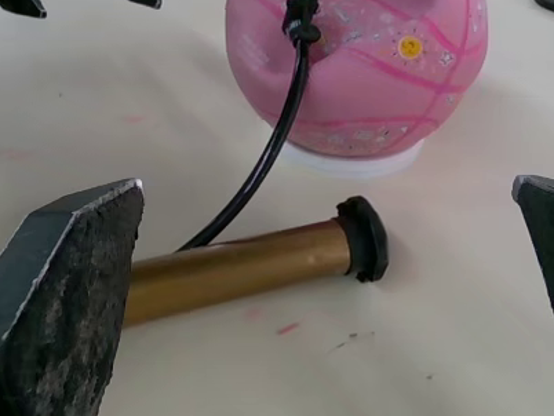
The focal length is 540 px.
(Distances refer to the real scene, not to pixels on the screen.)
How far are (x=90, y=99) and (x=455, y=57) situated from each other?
29.3 cm

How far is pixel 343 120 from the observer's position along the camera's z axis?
0.31m

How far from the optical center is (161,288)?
0.25 m

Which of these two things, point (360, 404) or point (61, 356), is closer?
point (61, 356)

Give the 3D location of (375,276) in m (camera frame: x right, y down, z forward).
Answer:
(0.050, 0.034, 0.275)

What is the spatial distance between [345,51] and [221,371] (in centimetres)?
17.9

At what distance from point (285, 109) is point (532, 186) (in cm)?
20.5

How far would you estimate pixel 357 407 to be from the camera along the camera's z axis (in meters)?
0.24

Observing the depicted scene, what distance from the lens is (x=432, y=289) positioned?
28.5 centimetres

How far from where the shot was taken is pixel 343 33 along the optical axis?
0.33m

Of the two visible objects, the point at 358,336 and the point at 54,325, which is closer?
the point at 54,325

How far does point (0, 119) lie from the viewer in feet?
1.37

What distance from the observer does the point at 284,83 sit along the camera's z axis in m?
0.31

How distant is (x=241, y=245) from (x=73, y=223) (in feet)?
0.63

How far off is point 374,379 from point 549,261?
169 mm

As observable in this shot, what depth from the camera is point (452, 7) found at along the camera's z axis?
11.13 inches

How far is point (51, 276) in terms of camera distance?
6.7 centimetres

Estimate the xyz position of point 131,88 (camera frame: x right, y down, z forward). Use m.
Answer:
(-0.123, -0.101, 0.450)

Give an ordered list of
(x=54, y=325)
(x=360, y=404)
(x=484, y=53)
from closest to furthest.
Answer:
(x=54, y=325), (x=360, y=404), (x=484, y=53)

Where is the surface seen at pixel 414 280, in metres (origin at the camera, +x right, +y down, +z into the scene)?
(0.073, 0.038, 0.290)

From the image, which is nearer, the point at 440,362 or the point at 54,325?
the point at 54,325

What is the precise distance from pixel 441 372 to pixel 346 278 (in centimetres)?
6.8

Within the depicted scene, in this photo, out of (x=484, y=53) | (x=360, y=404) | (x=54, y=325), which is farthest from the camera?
(x=484, y=53)
